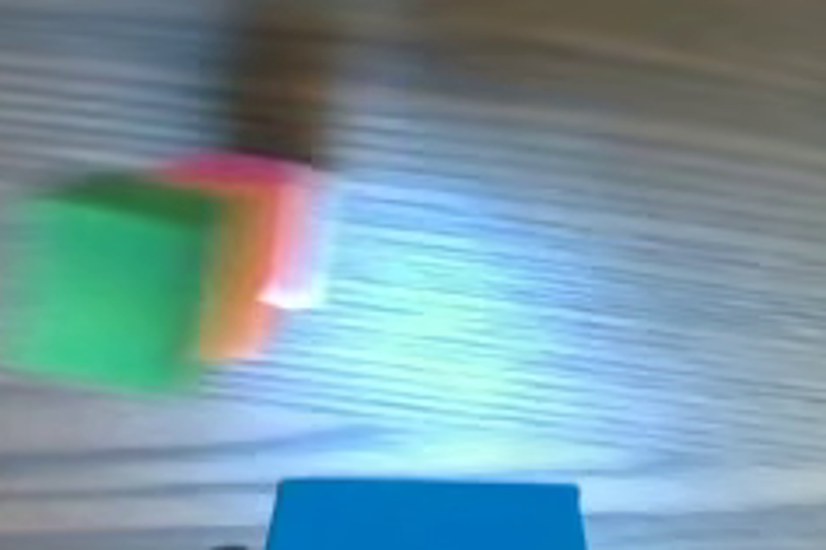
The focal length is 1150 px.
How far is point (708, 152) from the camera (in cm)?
25.4
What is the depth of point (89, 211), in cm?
15.9
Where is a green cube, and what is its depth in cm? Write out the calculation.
Pixel: (117, 246)
Endpoints: (92, 384), (128, 177)
Span in pixels = √((128 − 92)² + (384 − 177)²) = 210 px
True span ≈ 3.1 cm
Depth = focal length × true span ÷ span in pixels = 1150 × 3.1 ÷ 210 = 17.0 cm
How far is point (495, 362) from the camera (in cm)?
26.8
